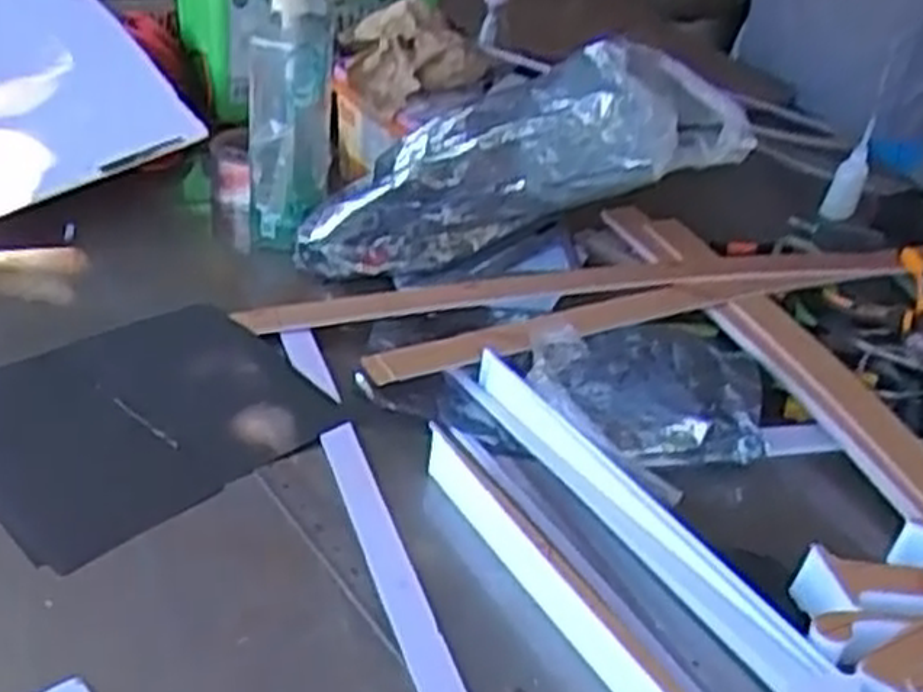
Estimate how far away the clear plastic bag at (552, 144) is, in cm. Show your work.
Endpoints: (294, 257), (735, 100)
Physical size ≈ 41.8 cm
Size in pixels = √((735 - 294)² + (257 - 100)²) = 468 px
Focal length ≈ 1070 px
Distance = focal length × physical size / size in pixels = 1070 × 41.8 / 468 = 95.6 cm
